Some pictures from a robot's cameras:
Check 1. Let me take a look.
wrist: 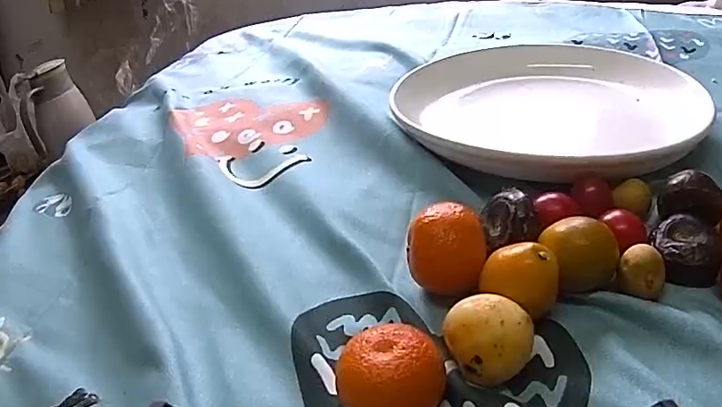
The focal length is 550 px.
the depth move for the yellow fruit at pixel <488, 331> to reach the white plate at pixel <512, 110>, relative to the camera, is farther
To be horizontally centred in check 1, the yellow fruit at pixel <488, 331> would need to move left.
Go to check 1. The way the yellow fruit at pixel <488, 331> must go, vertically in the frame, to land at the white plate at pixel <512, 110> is up.
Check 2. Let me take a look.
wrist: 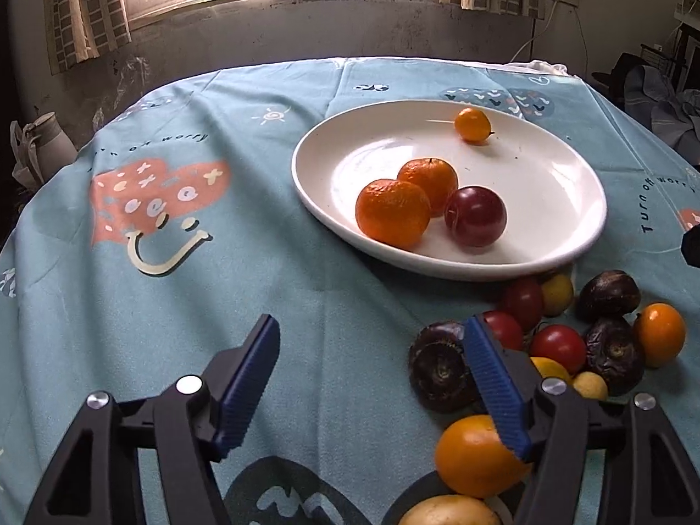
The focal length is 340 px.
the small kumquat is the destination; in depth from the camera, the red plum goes farther
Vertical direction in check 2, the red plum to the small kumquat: up.
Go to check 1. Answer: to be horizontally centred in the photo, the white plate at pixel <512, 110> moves left.
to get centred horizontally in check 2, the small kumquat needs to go left.
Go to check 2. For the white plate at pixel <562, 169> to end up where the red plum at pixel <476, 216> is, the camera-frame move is 0.117m left, 0.050m down and 0.082m back.
